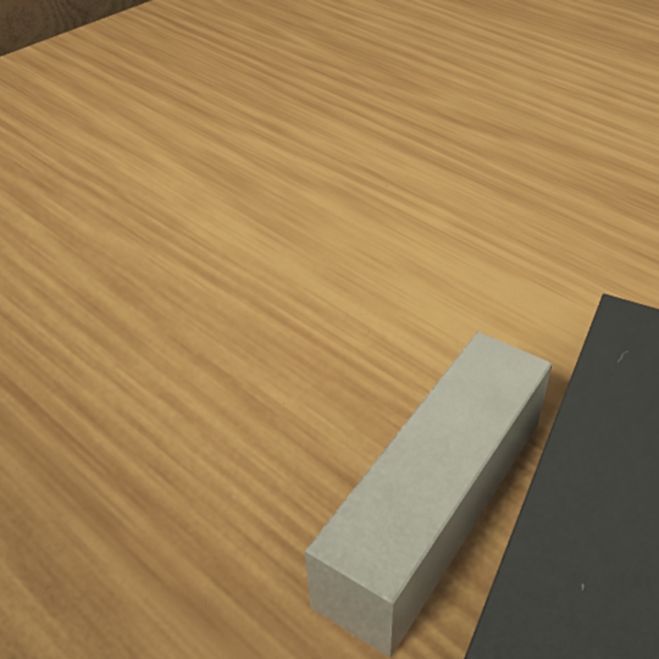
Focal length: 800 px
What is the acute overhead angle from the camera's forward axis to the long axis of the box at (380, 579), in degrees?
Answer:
37
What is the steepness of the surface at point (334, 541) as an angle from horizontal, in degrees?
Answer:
0
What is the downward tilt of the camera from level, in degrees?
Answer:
44
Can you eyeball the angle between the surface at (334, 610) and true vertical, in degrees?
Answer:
0
